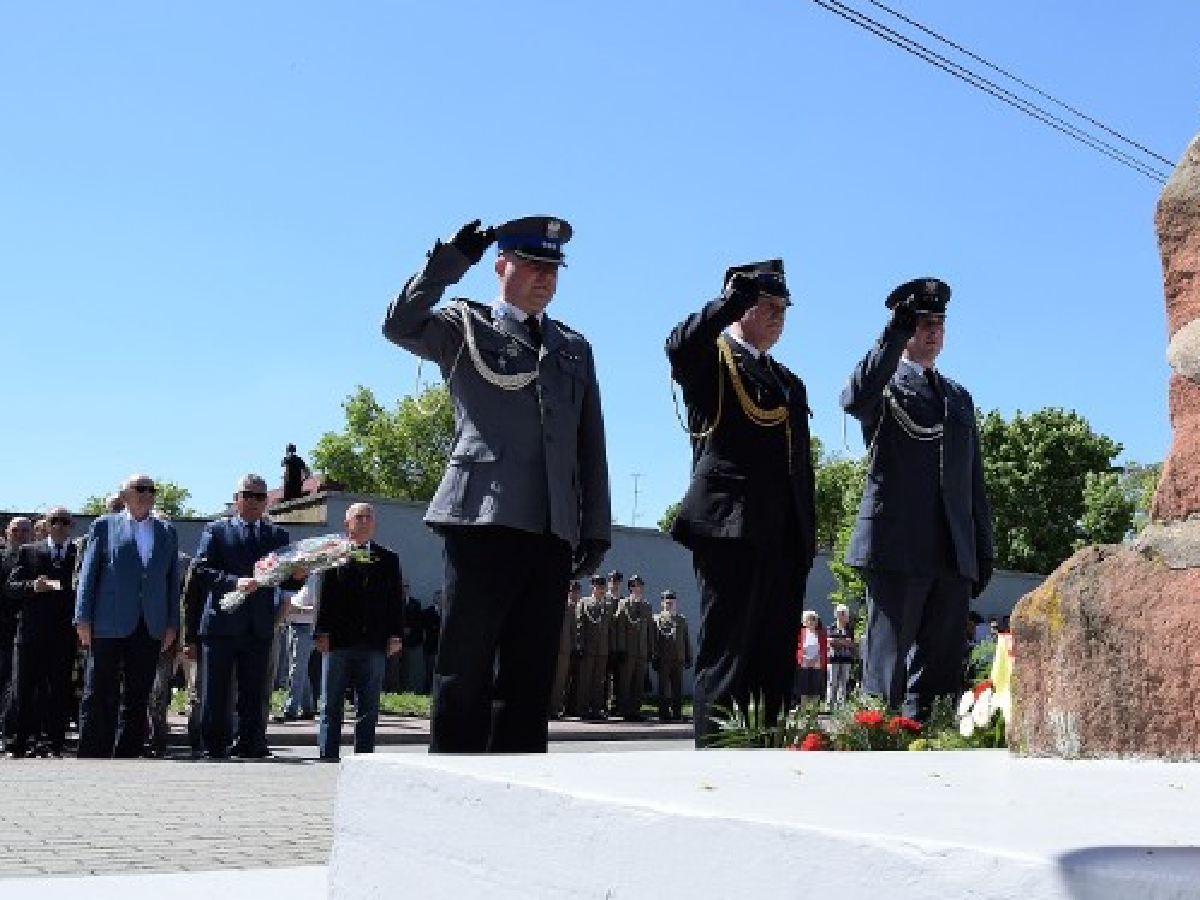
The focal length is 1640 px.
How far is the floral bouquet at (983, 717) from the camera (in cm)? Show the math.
Edges: (982, 679), (982, 746)
Actual size ≈ 19.9 cm
Size in pixels = 746 - 679 = 67 px
Distance = focal length × actual size / size in pixels = 1640 × 19.9 / 67 = 487.1 cm
